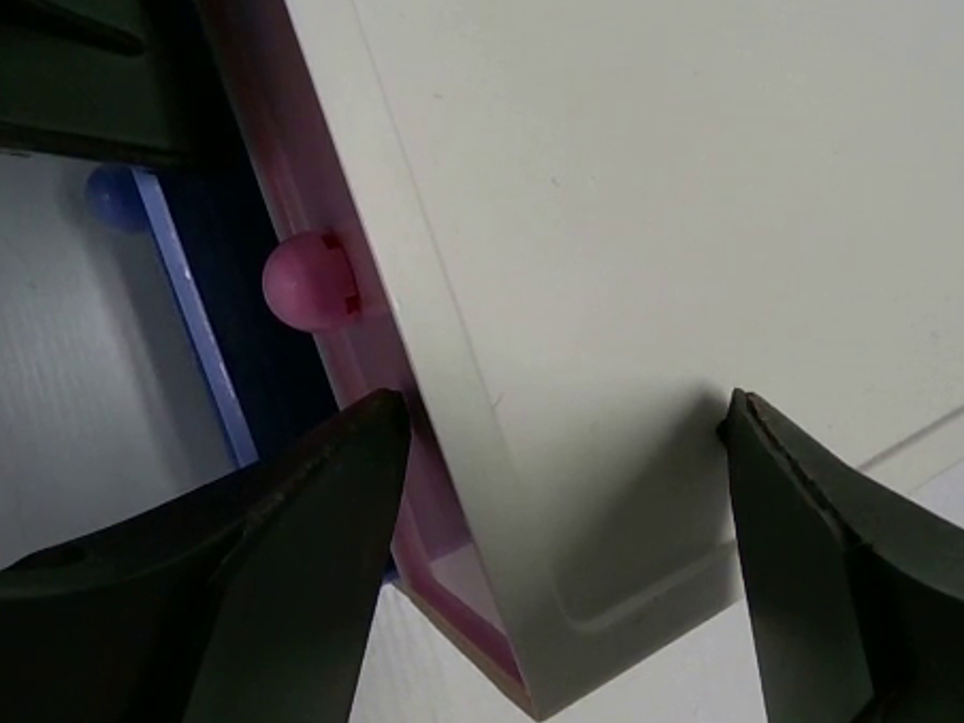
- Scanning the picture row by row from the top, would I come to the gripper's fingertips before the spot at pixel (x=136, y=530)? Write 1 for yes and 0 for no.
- 1
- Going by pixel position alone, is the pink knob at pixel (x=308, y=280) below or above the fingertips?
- above
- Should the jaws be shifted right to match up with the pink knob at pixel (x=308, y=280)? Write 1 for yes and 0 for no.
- 0
